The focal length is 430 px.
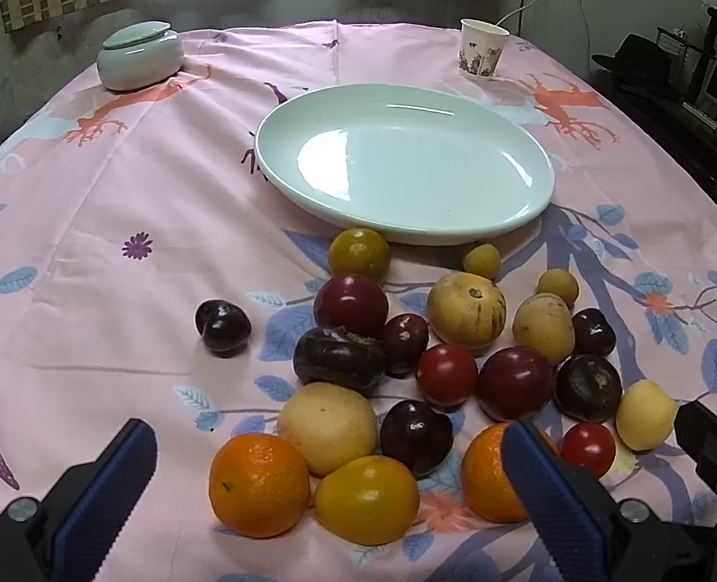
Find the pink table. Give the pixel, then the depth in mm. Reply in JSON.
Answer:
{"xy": [65, 291], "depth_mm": 251}

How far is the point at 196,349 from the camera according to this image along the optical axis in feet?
0.749

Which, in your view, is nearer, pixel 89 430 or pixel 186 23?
pixel 89 430

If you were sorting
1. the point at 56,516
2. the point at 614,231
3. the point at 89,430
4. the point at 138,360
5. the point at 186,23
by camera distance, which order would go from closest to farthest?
1. the point at 56,516
2. the point at 89,430
3. the point at 138,360
4. the point at 614,231
5. the point at 186,23

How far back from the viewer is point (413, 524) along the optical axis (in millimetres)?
168

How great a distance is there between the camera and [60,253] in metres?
0.275

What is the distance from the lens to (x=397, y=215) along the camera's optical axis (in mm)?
311

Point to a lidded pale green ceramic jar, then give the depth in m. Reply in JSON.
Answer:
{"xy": [141, 56], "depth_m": 0.483}

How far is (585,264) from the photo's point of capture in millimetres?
296

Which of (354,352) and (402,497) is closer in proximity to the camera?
(402,497)

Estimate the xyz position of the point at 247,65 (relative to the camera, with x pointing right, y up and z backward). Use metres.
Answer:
(-0.160, 0.339, -0.553)

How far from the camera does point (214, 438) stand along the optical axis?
192mm

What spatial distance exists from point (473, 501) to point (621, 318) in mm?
183

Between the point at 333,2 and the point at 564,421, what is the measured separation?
1266 millimetres

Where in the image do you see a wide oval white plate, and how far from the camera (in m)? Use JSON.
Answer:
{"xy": [407, 163], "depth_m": 0.364}

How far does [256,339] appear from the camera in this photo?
0.776 feet

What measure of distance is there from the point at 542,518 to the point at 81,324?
271 mm

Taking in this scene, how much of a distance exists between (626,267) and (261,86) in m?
0.450

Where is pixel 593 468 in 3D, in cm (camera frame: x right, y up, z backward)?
(11.4, -8.3, -16.8)

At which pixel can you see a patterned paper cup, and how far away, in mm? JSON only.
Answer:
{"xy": [482, 47], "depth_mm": 511}

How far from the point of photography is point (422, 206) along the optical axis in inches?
12.65

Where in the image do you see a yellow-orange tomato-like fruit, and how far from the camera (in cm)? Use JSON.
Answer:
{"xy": [367, 501], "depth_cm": 15.1}
